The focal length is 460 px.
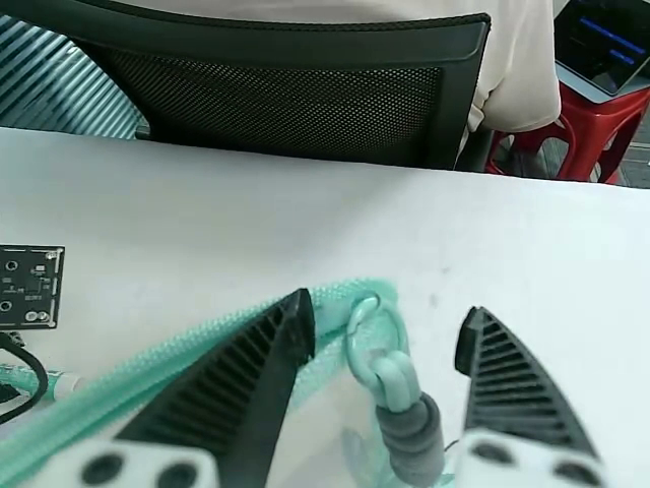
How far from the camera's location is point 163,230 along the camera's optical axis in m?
0.316

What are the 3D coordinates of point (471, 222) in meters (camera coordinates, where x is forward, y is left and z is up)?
(0.312, -0.103, 0.010)

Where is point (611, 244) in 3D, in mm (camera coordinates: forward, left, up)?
(301, -190, -5)

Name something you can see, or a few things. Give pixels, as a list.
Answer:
- pouch (183, 356)
- chair (285, 101)

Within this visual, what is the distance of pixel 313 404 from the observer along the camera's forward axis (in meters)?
0.268

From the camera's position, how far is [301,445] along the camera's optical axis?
25.9 cm

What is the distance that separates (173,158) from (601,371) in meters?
0.312

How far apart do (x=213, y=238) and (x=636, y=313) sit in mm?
270

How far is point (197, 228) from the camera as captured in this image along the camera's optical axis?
31.6 cm

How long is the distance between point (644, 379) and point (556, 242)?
0.093 meters

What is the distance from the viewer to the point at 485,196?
0.319 m

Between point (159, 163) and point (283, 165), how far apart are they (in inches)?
3.59

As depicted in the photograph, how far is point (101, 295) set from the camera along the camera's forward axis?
29.7cm

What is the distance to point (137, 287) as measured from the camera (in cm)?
29.9

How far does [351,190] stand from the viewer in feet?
1.068
